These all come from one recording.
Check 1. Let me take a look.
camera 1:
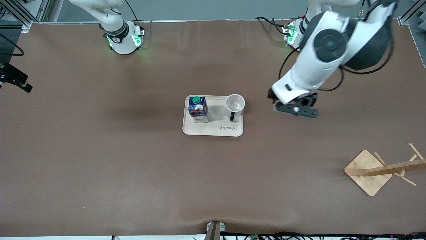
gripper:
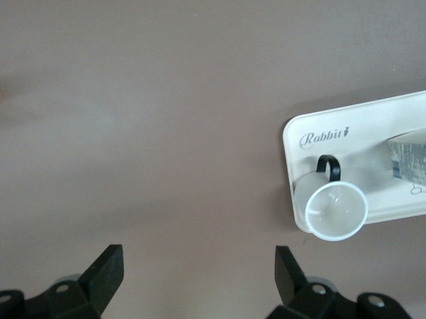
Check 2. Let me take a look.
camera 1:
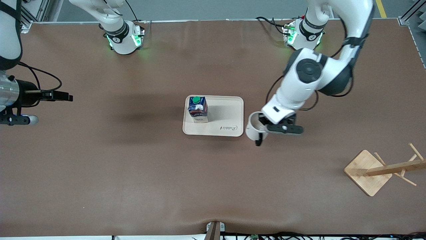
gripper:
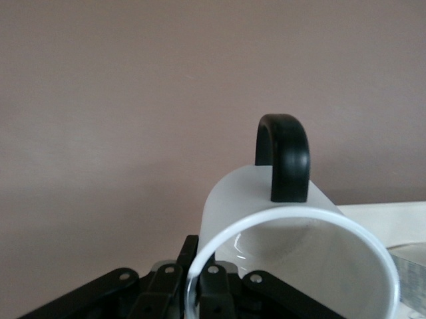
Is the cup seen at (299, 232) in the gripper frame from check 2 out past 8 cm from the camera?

yes

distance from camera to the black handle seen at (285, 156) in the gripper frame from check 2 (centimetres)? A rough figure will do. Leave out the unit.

11

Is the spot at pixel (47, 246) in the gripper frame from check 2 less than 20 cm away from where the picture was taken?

no

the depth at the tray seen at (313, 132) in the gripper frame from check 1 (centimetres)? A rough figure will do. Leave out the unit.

45

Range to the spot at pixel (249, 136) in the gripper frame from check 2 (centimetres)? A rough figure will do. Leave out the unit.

37

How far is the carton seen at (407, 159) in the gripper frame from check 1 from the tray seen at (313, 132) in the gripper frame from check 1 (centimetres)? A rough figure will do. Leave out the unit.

15

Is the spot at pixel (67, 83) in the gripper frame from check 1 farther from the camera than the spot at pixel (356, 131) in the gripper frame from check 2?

yes

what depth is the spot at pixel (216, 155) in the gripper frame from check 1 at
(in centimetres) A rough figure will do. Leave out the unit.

47

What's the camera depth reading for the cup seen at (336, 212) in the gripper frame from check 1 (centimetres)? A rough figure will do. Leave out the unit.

47

